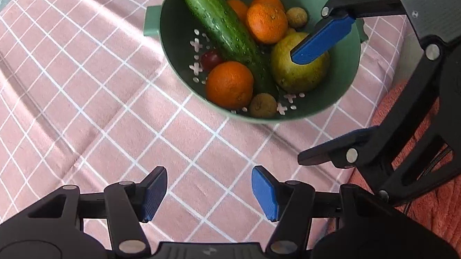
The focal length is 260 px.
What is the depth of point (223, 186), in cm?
25.7
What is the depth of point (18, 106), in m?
0.279
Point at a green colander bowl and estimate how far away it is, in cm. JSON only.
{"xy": [342, 84], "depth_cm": 21.3}
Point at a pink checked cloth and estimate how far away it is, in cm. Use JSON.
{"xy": [69, 73], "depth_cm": 29.4}
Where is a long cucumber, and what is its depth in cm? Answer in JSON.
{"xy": [225, 25], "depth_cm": 23.7}
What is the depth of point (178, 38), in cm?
25.6
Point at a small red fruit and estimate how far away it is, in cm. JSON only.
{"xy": [210, 57], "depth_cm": 27.0}
